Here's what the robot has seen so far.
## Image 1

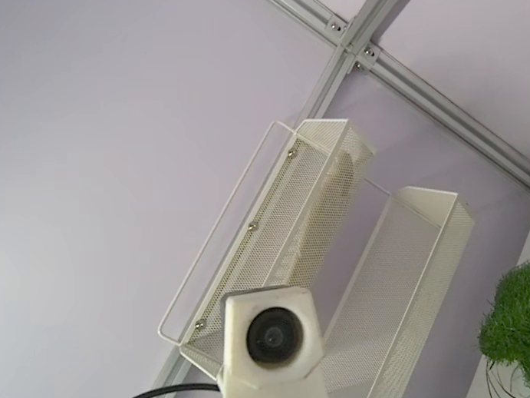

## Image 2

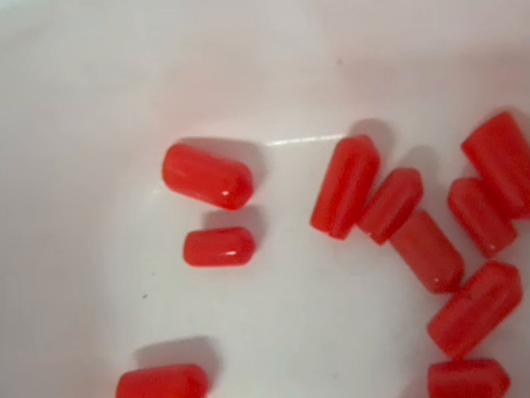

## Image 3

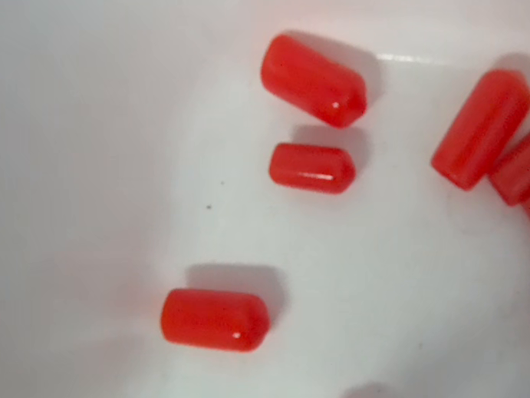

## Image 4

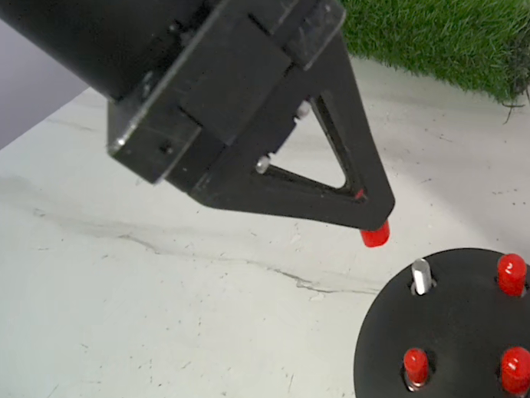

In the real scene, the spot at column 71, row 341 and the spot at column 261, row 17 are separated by 36 cm, point to point.
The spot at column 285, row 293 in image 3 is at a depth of 12 cm.
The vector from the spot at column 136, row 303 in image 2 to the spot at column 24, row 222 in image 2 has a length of 4 cm.
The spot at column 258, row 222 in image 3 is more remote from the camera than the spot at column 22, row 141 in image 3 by 3 cm.
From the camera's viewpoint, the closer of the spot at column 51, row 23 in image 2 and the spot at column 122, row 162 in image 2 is the spot at column 51, row 23 in image 2.
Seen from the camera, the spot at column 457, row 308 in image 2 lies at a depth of 11 cm.
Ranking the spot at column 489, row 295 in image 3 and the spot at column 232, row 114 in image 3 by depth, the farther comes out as the spot at column 232, row 114 in image 3.
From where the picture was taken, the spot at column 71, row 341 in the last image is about 43 cm away.
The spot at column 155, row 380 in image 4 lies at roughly 38 cm from the camera.
